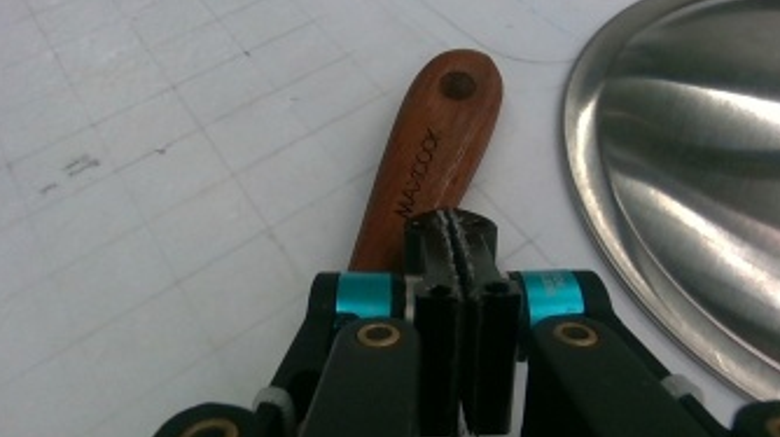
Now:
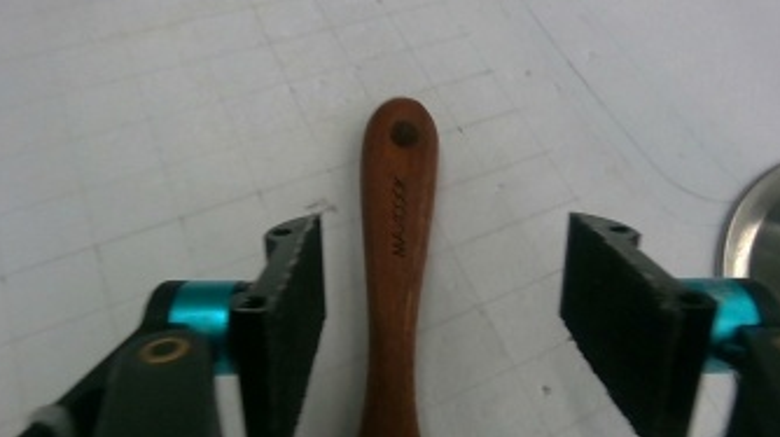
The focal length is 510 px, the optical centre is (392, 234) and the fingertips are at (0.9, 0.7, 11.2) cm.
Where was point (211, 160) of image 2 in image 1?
out of view
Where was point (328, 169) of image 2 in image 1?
[91, 124]
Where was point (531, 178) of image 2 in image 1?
[330, 84]
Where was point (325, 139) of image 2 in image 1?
[90, 94]
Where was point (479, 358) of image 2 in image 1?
[268, 288]
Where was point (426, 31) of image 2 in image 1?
out of view
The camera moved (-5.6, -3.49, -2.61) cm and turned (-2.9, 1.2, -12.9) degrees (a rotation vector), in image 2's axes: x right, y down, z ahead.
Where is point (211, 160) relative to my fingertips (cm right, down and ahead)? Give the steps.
Match in image 1: out of view, so can't triangulate
Depth by eye ~ 15.9 cm
Right of the camera = (x - centre x) * depth / focal length = (211 - 392) * 15.9 / 510 = -5.6 cm
Down from the camera = (y - centre y) * depth / focal length = (160 - 234) * 15.9 / 510 = -2.3 cm
From the fingertips = (right, down, depth) - fingertips = (-5.6, -2.3, 15.9) - (0.9, 0.7, 11.2) = (-6.5, -3.0, 4.7) cm
If I closed now, would that point be between the fingertips? no
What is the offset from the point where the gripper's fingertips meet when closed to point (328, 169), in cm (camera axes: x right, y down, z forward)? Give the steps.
Match in image 1: (91, 124)
Lens distortion: small
Corrected for the turn = (91, 124) rotated by (2.9, -1.2, 12.9) degrees = (108, 27)
Shift in x = 108 - 328 = -220 px
Pixels from centre = 108 - 392 = -284 px
Depth = (focal length * move right - pixels from centre * move ahead) / shift = (510 * (-5.6) - (-284) * (-2.61)) / (-220) = (-2856 - 741.24) / (-220) = -3597.24 / (-220) = 16.4 cm
Right of the camera = (x - centre x) * depth / focal length = (328 - 392) * 16.4 / 510 = -2.1 cm
Down from the camera = (y - centre y) * depth / focal length = (169 - 234) * 16.4 / 510 = -2.1 cm
From the fingertips = (right, down, depth) - fingertips = (-2.1, -2.1, 16.4) - (0.9, 0.7, 11.2) = (-3.0, -2.8, 5.2) cm
If I closed now, would that point be between the fingertips? no
